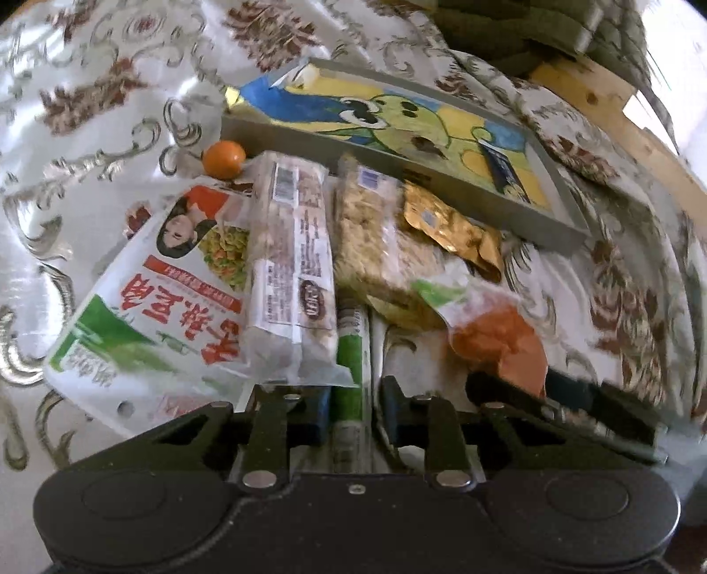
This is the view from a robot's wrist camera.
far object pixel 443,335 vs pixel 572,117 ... Pixel 572,117
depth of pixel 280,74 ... 0.32 m
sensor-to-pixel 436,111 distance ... 0.40 m
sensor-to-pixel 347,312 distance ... 0.17 m
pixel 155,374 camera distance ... 0.12 m
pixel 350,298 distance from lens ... 0.17 m
